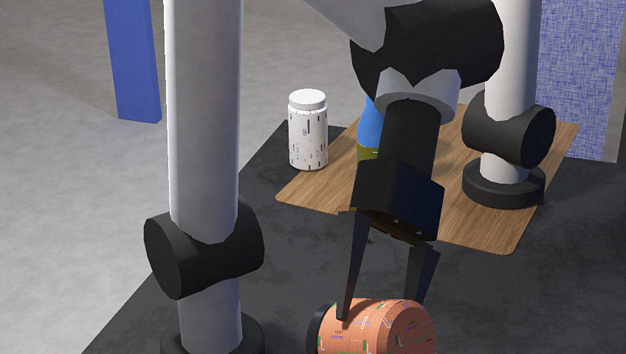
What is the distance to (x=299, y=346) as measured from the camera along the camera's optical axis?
46.46 inches

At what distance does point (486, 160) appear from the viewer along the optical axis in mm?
1491

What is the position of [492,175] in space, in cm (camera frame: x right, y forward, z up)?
(30.2, 148.9, 0.3)

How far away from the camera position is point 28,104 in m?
3.459

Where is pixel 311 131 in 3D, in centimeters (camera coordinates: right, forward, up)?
(-0.2, 156.6, 8.1)

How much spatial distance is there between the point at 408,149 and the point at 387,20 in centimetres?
12.2

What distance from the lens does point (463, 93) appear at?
137.25 inches

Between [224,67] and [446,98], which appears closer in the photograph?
[446,98]

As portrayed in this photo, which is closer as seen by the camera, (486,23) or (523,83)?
(486,23)

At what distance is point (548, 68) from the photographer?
8.824 feet

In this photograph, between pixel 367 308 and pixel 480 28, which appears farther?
pixel 480 28

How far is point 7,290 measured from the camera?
7.784ft

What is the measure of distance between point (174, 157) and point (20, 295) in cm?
155.6

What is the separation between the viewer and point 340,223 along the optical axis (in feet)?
2.546

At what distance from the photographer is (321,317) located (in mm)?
789

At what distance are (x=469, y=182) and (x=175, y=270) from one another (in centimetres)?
64.9

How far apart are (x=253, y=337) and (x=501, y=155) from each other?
1.811 ft
